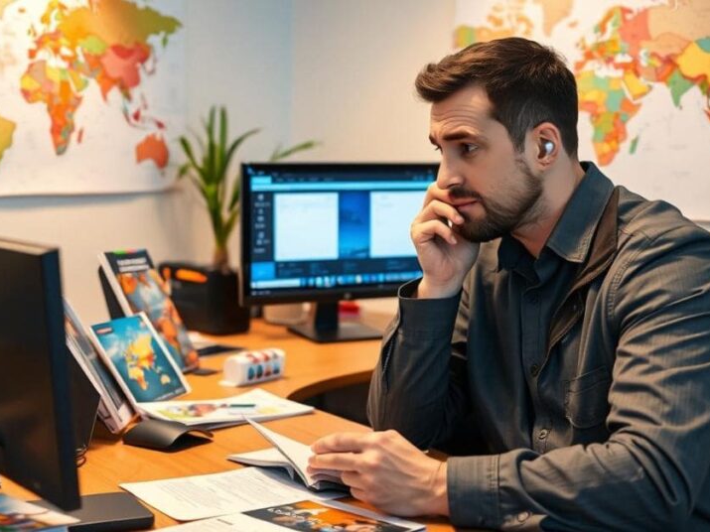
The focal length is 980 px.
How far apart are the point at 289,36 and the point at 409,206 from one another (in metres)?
1.13

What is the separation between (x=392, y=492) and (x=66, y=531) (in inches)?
17.5

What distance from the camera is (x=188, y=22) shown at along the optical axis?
330 cm

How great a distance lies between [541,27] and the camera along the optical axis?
115 inches

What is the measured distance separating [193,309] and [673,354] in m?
1.69

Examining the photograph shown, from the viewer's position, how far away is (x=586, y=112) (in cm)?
284

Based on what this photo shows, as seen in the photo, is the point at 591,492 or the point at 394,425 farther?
the point at 394,425

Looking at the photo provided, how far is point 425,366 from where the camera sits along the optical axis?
1.72 metres

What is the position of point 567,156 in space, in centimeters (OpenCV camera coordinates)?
(37, -19, 169)

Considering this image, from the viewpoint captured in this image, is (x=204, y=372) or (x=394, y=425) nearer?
(x=394, y=425)

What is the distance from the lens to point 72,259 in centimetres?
304

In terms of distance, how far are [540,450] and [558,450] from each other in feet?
0.78

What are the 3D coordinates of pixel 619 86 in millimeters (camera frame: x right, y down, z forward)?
(743, -504, 2752)

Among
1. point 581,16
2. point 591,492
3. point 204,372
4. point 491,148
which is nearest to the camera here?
point 591,492

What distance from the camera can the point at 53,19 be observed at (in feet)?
9.41

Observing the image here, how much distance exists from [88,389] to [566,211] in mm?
899

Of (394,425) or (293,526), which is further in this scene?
(394,425)

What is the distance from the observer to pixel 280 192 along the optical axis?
8.74ft

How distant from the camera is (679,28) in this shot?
260cm

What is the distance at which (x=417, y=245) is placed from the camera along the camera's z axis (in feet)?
5.93

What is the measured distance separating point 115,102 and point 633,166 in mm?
1585

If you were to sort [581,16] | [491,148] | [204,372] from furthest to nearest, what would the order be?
1. [581,16]
2. [204,372]
3. [491,148]

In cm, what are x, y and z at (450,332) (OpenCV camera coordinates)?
(17, 12, 174)
